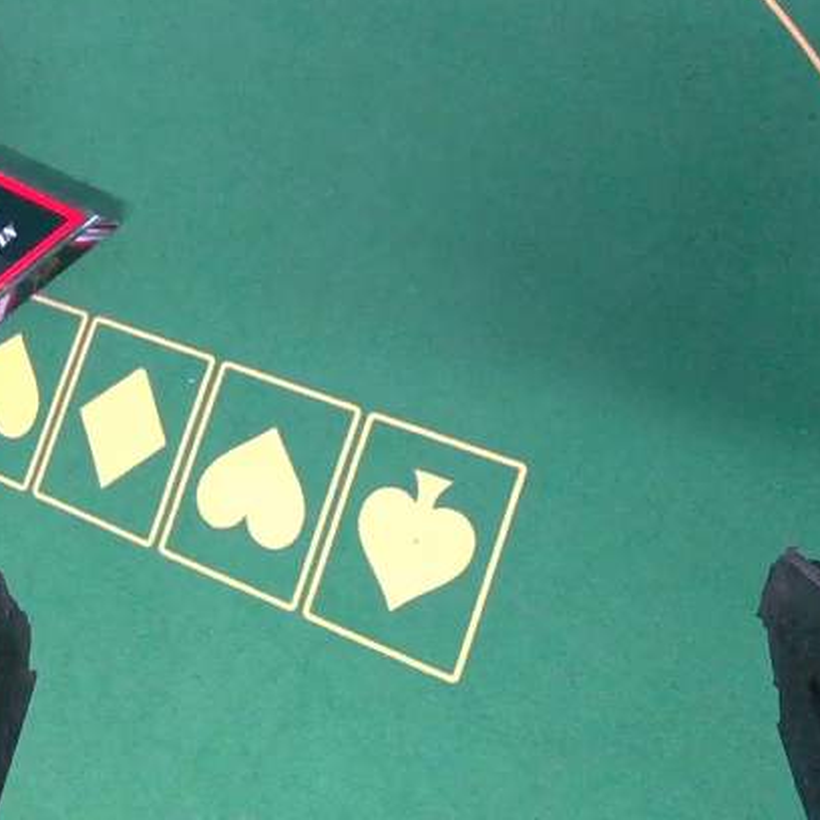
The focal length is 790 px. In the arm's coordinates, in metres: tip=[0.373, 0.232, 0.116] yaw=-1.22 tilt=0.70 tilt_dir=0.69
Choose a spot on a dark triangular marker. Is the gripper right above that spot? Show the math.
Dark triangular marker: at (17, 222)
Where the gripper would land: (510, 551)
Offset right in the image ≈ -0.141 m
Offset up in the image ≈ 0.095 m
Image right, in the arm's axes = (cos(yaw), sin(yaw)) = (cos(-1.22), sin(-1.22)) = (0.344, -0.939)
Image up, in the arm's axes = (-sin(yaw), cos(yaw)) = (0.939, 0.344)
Move = offset right × image right + offset up × image up = -0.141 × (0.344, -0.939) + 0.095 × (0.939, 0.344) = (0.041, 0.165) m
Goal = tip + move = (0.373, 0.232) + (0.041, 0.165) = (0.414, 0.397) m
Distance to move = √(0.041² + 0.165²) = 0.170 m
Lined up (within 0.02 m)? 0.170 ≥ 0.02, so no
